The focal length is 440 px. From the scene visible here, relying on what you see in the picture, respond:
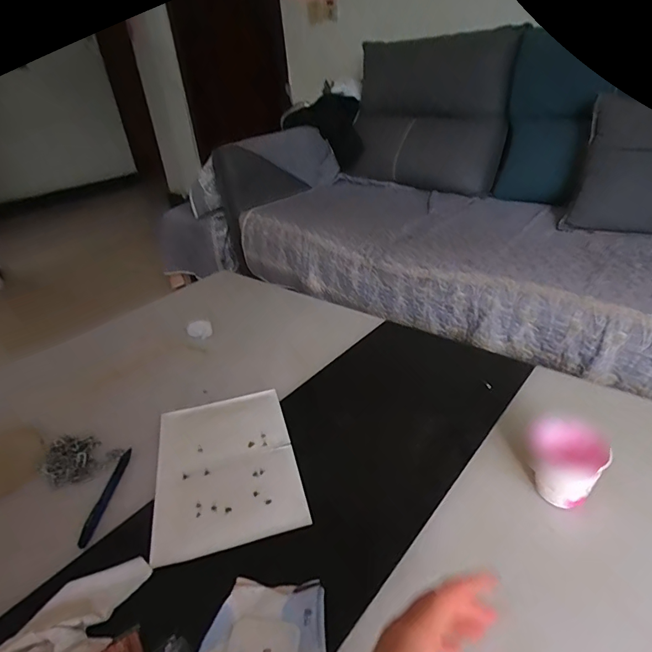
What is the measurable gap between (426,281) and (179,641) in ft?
2.652

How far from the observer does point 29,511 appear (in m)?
0.587

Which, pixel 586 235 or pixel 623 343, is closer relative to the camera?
pixel 623 343

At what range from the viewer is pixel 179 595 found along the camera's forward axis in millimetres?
439

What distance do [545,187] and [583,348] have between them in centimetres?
58.5

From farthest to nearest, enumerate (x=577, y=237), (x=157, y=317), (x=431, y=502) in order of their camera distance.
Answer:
(x=577, y=237)
(x=157, y=317)
(x=431, y=502)

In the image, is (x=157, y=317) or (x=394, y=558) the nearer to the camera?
(x=394, y=558)

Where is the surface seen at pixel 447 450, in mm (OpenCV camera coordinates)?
(151, 155, 549)

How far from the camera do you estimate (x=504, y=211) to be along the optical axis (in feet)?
3.959

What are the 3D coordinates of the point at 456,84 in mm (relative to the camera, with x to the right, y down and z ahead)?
(370, -687, 1254)

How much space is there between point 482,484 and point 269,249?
97.6 cm

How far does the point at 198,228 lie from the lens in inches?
62.09

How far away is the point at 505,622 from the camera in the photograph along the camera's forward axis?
37.5 centimetres

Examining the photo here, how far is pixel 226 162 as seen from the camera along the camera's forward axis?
1.206m

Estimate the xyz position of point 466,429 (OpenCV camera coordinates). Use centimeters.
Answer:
(18.1, 13.4, 57.2)

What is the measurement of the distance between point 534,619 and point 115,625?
1.258ft

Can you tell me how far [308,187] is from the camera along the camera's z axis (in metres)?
1.475

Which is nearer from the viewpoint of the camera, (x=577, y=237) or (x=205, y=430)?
(x=205, y=430)

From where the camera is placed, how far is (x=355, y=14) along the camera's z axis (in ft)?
4.851

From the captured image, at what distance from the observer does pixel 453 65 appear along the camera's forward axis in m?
1.221

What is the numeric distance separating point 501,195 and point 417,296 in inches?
20.14

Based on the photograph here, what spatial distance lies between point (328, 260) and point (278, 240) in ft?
0.609

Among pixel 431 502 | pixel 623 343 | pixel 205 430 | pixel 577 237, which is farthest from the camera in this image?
pixel 577 237
